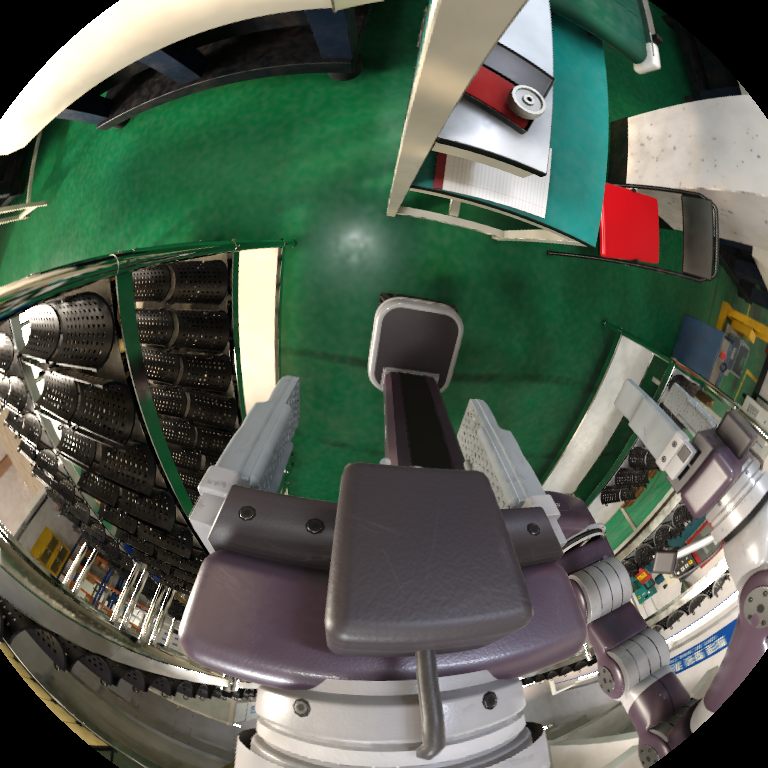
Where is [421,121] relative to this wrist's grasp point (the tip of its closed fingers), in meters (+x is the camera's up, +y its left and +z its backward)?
(0.301, -0.041, -0.053)

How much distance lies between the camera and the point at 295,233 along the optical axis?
3.961 ft

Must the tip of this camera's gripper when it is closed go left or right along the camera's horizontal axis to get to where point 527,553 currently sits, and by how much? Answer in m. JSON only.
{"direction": "right", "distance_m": 0.039}

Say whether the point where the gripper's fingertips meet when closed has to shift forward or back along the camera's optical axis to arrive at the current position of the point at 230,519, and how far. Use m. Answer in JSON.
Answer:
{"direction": "back", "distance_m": 0.101}

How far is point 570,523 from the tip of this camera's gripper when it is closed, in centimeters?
39.4

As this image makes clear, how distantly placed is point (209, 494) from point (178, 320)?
0.95 meters

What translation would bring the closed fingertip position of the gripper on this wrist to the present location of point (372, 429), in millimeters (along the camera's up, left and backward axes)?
(-274, 72, -1604)

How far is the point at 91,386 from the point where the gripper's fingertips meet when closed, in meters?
0.50

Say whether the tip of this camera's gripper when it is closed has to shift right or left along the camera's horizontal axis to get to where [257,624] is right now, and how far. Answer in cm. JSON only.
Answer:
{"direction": "left", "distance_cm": 2.4}

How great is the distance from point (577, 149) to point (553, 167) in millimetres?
123

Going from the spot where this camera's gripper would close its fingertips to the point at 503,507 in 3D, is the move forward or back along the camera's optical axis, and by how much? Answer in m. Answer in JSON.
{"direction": "back", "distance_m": 0.059}

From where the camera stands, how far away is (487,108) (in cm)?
21.5

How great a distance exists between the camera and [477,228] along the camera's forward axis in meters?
1.08

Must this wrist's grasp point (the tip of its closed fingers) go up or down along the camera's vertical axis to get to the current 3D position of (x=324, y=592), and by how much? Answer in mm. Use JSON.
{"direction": "down", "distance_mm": 29}

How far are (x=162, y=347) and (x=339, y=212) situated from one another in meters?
0.98

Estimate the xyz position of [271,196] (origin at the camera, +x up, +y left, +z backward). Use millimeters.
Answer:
(933, 560, -1105)

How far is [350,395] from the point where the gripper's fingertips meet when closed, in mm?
1499

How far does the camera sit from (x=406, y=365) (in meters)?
1.29

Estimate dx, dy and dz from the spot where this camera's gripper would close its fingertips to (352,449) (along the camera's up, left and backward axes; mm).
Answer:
(-424, 210, -1682)

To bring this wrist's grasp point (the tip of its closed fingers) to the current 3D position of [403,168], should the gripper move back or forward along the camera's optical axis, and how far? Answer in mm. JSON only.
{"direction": "forward", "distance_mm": 248}
